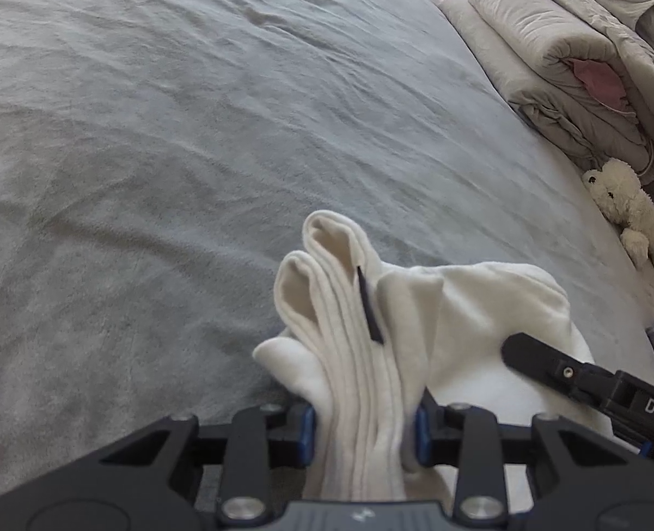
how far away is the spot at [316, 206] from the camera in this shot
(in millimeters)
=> 225 mm
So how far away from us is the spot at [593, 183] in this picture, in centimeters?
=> 63.8 cm
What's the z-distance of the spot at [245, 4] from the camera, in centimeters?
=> 34.3 cm
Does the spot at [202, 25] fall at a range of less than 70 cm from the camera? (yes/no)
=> Yes
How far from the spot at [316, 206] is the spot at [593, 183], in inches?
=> 26.2 in
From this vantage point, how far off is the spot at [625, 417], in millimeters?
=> 140 mm
